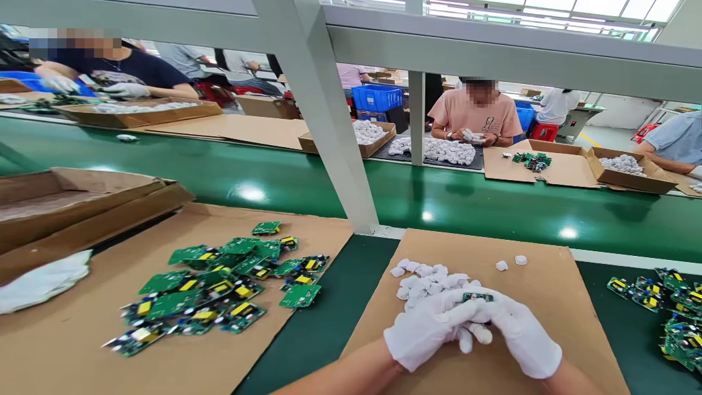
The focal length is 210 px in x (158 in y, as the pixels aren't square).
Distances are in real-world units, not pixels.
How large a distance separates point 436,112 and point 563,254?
1.137 m

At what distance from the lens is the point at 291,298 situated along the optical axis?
40.8 cm

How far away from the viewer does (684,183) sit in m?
0.344

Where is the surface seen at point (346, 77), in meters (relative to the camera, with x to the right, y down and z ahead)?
(-0.039, -2.091, 3.161)

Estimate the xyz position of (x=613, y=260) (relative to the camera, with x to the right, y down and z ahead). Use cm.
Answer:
(51.6, 18.4, 24.8)

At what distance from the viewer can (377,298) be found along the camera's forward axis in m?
0.366

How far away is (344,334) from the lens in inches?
13.29

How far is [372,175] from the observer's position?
3.137ft

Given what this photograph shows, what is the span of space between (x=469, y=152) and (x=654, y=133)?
1014mm

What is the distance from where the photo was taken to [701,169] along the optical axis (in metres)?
0.334

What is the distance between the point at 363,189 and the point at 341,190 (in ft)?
0.115

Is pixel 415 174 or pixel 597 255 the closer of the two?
pixel 597 255

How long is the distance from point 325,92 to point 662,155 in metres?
1.568

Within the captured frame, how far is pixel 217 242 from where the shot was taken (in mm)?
672

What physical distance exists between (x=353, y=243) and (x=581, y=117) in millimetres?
4419

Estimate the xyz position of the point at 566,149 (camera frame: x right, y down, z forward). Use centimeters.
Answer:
(138.1, -46.5, 98.5)

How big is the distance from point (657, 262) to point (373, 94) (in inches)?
141.44

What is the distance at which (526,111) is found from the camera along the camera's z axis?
6.821ft

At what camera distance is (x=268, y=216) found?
0.645 m

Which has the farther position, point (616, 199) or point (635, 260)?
point (616, 199)
